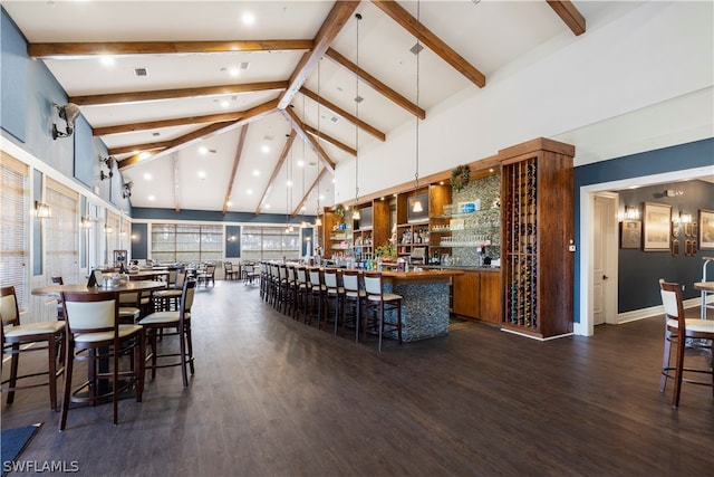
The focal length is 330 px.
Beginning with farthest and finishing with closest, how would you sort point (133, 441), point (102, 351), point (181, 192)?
point (181, 192) → point (102, 351) → point (133, 441)

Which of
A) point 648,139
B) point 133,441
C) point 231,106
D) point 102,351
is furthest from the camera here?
point 231,106

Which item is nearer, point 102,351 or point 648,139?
point 102,351

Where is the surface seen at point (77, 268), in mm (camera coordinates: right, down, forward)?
(-5543, 597, 6559)

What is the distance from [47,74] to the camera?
4879 mm

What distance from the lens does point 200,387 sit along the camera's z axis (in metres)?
3.22

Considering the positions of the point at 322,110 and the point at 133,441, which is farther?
the point at 322,110

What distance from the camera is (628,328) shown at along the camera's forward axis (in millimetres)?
5551

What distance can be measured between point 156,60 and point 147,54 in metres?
0.71

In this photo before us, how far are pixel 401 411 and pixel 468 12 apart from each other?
552 cm

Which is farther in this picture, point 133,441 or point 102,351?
point 102,351

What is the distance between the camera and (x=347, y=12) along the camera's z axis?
4.88 meters

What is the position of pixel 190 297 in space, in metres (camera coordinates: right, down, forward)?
(-1.78, 0.63, 3.52)

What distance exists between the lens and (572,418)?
2.61 meters

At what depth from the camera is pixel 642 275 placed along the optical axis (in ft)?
21.1

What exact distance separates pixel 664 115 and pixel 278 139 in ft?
32.8

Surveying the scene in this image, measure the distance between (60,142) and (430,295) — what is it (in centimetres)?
656

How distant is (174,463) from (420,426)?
1.67 m

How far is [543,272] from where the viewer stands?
4.95 meters

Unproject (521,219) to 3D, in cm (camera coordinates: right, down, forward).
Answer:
(265, -31, 533)

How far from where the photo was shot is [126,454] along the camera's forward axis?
2143 mm

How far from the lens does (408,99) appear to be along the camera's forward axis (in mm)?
7477

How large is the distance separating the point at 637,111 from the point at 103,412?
6.48m
